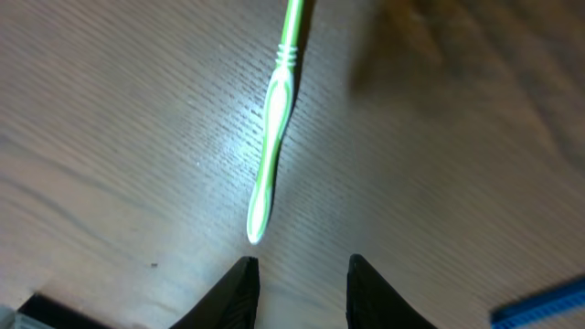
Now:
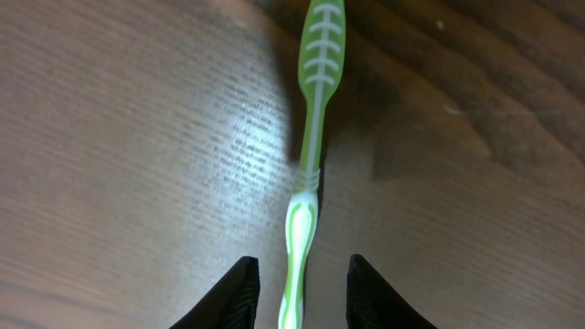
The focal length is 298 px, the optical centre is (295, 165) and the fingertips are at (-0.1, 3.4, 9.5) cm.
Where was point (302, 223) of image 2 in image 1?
[278, 104]
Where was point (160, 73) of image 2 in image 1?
out of view
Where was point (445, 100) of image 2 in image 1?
[410, 5]
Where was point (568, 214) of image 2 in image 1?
[506, 134]
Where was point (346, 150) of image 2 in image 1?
[323, 44]
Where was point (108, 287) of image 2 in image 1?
[106, 161]
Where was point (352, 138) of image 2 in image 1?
[329, 33]
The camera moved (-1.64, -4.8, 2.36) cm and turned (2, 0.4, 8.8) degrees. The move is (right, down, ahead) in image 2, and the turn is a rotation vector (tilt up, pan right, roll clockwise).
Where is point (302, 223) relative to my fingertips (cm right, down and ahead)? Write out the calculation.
In image 1: (278, 104)
Lens distortion: small
Without the rotation = (278, 104) rotated by (-2, -0.4, -8.8) degrees = (268, 118)
Shift in y = 118 − 223 = -105 px
Pixels from centre = 118 − 165 = -47 px
Depth = (focal length × move down − pixels from centre × move ahead) / shift = (298 × (-4.8) − (-47) × 2.36) / (-105) = (-1430.4 − (-110.92)) / (-105) = -1319.48 / (-105) = 12.6 cm
Right of the camera = (x − centre x) × depth / focal length = (302 − 295) × 12.6 / 298 = 0.3 cm
Down from the camera = (y − centre y) × depth / focal length = (223 − 165) × 12.6 / 298 = 2.5 cm
From the fingertips = (right, down, depth) − fingertips = (0.3, 2.5, 12.6) − (-0.1, 3.4, 9.5) = (0.4, -0.9, 3.1) cm
Between the fingers? no
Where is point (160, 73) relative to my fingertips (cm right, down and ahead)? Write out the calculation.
In image 1: out of view, so can't triangulate
Depth ≈ 11.0 cm
Right of the camera = (x − centre x) × depth / focal length = (160 − 295) × 11.0 / 298 = -5.0 cm
Down from the camera = (y − centre y) × depth / focal length = (73 − 165) × 11.0 / 298 = -3.4 cm
From the fingertips = (right, down, depth) − fingertips = (-5.0, -3.4, 11.0) − (-0.1, 3.4, 9.5) = (-4.9, -6.8, 1.5) cm
Between the fingers? no
